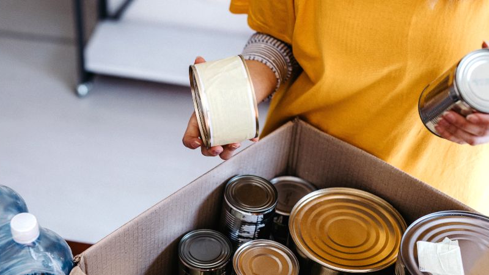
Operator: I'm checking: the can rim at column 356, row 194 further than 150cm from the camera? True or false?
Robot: False.
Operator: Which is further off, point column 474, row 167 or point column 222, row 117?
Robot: Point column 474, row 167.
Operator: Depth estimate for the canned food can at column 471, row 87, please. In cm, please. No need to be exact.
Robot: About 73cm.
